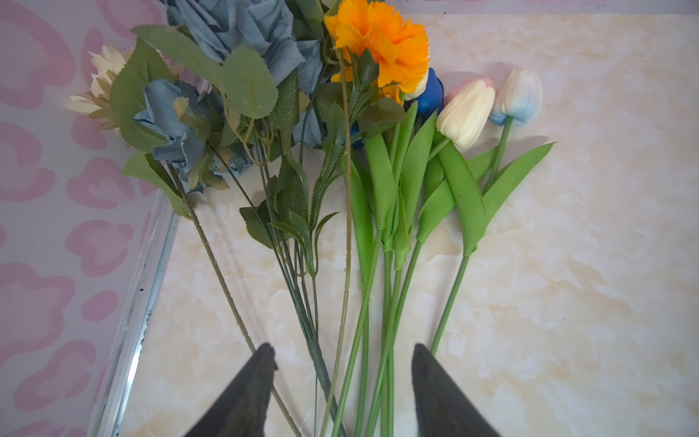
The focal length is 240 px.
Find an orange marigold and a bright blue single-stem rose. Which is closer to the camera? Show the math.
Orange marigold: at (365, 26), depth ≈ 14.3 cm
Bright blue single-stem rose: at (430, 101), depth ≈ 20.3 cm
Depths: 14.3 < 20.3
Answer: orange marigold
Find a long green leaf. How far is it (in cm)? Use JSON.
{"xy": [171, 41], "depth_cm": 13.4}
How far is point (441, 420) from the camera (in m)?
0.068
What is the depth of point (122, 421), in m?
0.245
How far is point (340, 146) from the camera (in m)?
0.176
